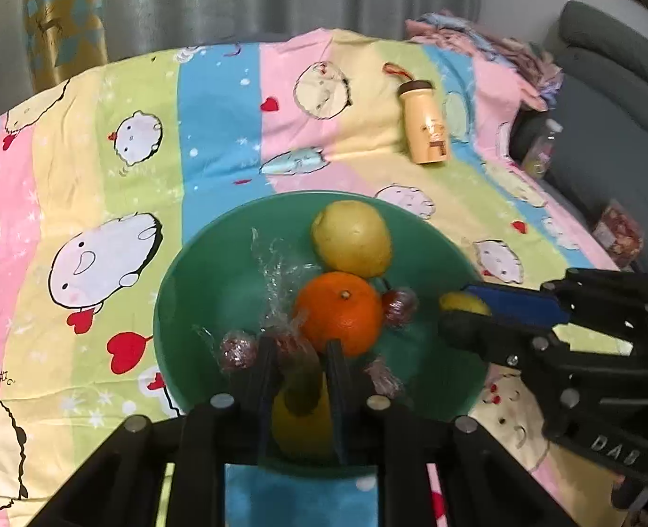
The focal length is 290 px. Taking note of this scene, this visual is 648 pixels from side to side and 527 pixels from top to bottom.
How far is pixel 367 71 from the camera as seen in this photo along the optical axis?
1.294 feet

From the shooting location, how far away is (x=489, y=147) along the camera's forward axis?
55.2 cm

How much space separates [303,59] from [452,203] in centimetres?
29.6

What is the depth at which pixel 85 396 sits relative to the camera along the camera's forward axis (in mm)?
157

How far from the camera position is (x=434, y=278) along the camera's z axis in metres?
0.214

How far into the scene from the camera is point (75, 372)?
6.61 inches

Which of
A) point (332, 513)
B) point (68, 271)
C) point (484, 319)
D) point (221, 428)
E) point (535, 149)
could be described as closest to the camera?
point (221, 428)

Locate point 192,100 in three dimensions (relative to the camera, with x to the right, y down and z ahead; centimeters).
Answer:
(-17.4, -22.4, 31.7)

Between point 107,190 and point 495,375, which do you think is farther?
point 107,190

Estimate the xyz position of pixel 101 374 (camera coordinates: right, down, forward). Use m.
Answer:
(-0.184, 0.092, 0.174)

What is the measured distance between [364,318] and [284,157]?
31.1 cm

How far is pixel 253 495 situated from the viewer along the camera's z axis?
0.443ft

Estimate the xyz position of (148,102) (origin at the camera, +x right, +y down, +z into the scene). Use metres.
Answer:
(-0.232, -0.222, 0.292)

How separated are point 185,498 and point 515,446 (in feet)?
0.761

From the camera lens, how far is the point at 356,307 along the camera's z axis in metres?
0.185

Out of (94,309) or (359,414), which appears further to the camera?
(94,309)

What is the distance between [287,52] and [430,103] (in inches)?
9.18

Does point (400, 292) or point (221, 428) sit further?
point (400, 292)

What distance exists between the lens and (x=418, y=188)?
1.239 ft

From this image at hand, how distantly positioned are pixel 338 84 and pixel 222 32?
48.0 cm

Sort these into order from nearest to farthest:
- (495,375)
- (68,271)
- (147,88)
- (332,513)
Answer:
1. (332,513)
2. (495,375)
3. (68,271)
4. (147,88)

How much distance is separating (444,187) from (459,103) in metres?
0.256

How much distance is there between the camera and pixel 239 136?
0.369 meters
